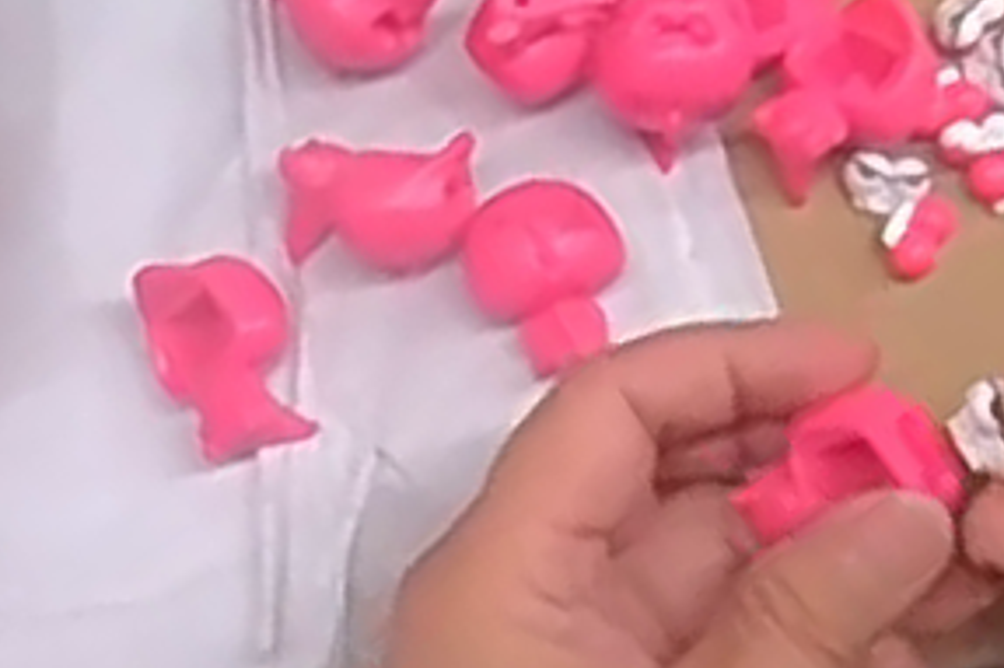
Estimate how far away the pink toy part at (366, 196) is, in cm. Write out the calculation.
Endpoints: (285, 204), (478, 204)
Actual size ≈ 3.3 cm
Apparent size = 478 − 285 = 193 px
Focal length ≈ 2070 px
Depth = focal length × actual size / apparent size = 2070 × 3.3 / 193 = 35.4 cm
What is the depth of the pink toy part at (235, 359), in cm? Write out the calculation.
Endpoints: (199, 260), (249, 458)
Actual size ≈ 3.4 cm
Apparent size = √((249 − 199)² + (458 − 260)²) = 204 px
Depth = focal length × actual size / apparent size = 2070 × 3.4 / 204 = 34.5 cm
